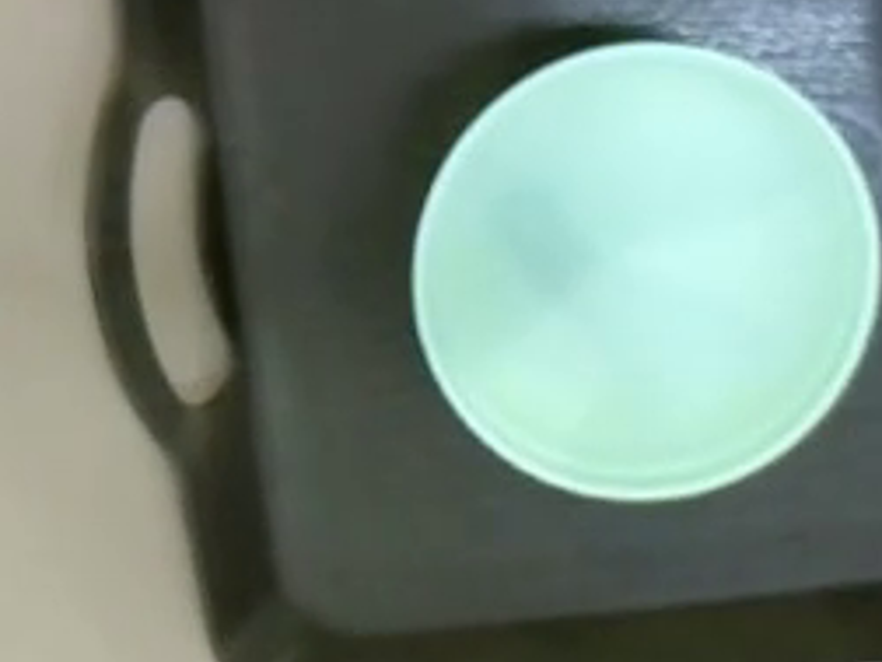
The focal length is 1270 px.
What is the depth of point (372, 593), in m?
0.388
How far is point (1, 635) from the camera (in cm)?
37.0
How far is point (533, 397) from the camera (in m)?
0.337
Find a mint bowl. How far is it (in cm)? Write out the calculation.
Pixel: (649, 274)
Endpoints: (411, 273), (880, 273)
Size in the image = 880 - 411 = 469 px
Actual size ≈ 12.6 cm
Depth = focal length × actual size / size in the image = 1270 × 12.6 / 469 = 34.1 cm
